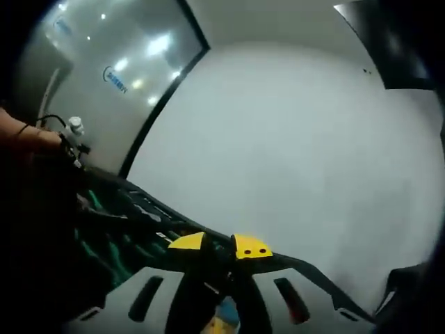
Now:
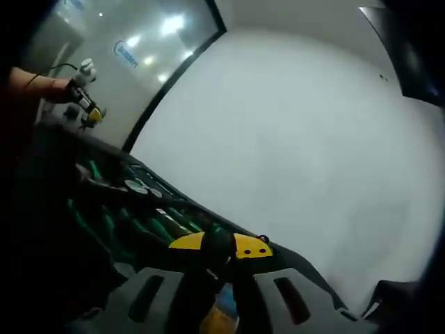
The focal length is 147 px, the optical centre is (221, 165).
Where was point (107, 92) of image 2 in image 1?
[99, 119]
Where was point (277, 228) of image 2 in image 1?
[278, 239]
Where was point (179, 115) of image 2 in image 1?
[171, 137]
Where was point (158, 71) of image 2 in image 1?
[147, 95]
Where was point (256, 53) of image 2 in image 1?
[241, 67]
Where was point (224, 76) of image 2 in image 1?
[211, 95]
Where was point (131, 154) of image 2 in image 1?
[127, 179]
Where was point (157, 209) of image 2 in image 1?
[157, 233]
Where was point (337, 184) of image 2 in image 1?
[334, 186]
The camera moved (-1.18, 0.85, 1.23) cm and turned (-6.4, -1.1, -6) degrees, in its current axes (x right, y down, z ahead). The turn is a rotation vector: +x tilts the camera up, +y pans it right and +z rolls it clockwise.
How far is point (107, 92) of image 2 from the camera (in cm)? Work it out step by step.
Same point in image 1: (99, 119)
Lens distortion: too large to triangulate
Estimated depth ≈ 61.3 cm
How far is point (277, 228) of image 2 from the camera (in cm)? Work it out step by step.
Same point in image 1: (278, 239)
Lens distortion: too large to triangulate
Estimated depth ≈ 54.9 cm
